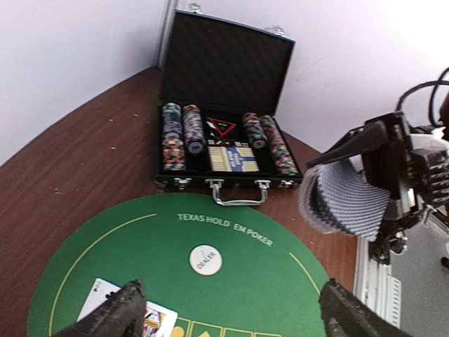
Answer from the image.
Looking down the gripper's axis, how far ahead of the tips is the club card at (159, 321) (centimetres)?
approximately 9.1 centimetres
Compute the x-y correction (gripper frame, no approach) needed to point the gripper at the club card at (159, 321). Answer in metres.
left 0.096 metres, down 0.194 metres
